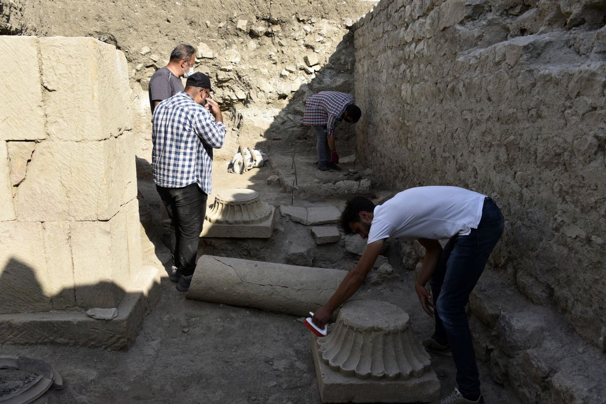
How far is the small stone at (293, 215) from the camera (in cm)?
579.3
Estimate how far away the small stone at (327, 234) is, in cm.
521.5
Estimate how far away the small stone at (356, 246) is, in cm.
518.4
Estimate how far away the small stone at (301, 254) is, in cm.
508.2
